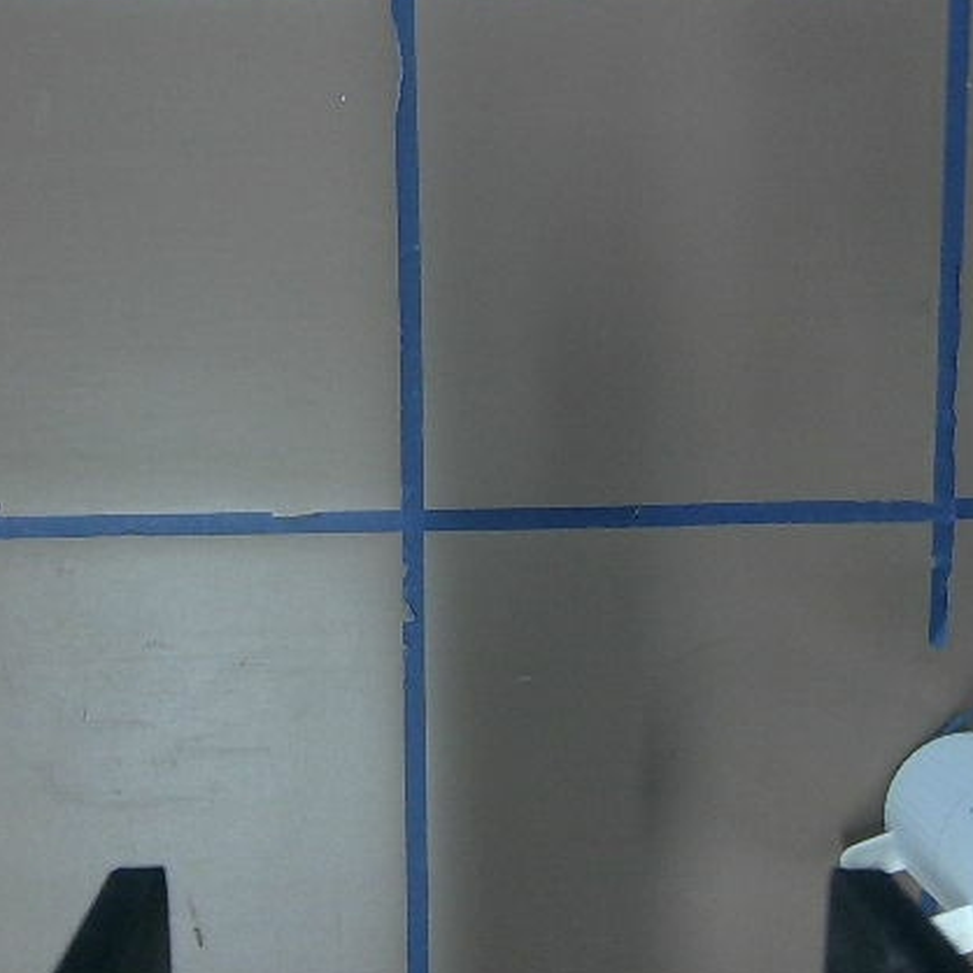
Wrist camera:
Could you work out how far sideways the hand must move to line up with the cup at 967,815?

Right by 8.5 inches

How much distance separates the camera from the cup at 967,815?

17.3 inches

